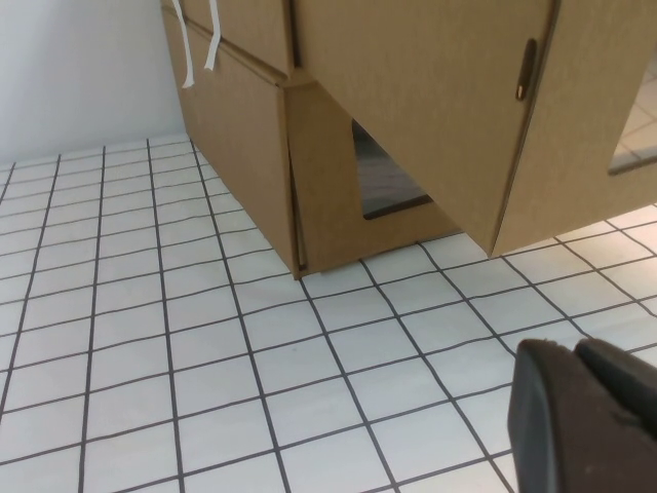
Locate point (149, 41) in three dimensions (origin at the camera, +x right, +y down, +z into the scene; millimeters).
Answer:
(-198, -230, 686)

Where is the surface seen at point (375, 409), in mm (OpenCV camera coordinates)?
(24, 85, 340)

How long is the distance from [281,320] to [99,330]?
0.413 feet

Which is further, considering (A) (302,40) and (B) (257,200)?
(B) (257,200)

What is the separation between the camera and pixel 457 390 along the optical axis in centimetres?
34.6

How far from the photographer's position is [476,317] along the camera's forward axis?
398 mm

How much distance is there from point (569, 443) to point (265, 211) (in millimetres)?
415

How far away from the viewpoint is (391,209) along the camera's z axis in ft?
1.50

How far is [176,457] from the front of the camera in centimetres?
32.6

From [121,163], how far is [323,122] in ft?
1.20

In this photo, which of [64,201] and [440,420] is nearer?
[440,420]

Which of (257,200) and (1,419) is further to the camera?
(257,200)

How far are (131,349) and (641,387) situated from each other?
0.36 m

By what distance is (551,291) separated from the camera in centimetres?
41.5

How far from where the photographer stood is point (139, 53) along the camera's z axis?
69.1cm

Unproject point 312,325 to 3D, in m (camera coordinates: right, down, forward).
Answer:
(-0.012, 0.048, 0.408)

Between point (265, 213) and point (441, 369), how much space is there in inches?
7.77

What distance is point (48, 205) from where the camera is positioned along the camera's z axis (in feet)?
2.01

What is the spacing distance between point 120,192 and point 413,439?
42.1cm

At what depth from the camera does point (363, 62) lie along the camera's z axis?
0.955 feet

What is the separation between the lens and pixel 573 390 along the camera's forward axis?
0.10 meters
